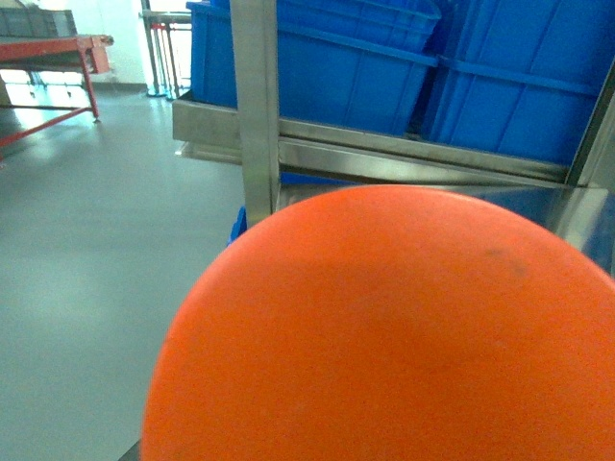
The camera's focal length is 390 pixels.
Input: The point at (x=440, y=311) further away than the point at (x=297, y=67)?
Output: no
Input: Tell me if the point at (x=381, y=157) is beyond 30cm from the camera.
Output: yes
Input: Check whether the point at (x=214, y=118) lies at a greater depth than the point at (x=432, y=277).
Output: yes
